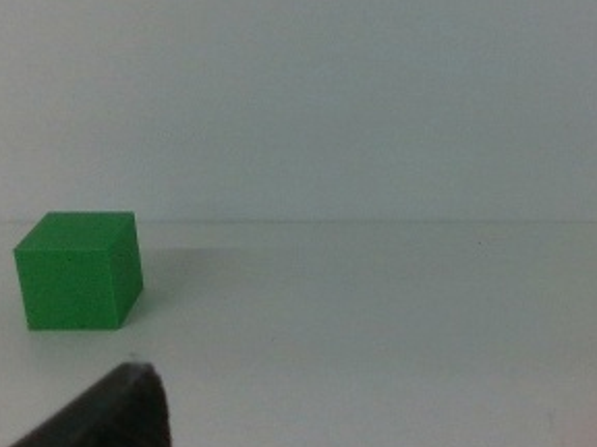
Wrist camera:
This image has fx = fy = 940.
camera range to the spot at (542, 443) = 42.5 centimeters
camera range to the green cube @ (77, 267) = 53.1 centimeters
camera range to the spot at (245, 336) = 52.1 centimeters
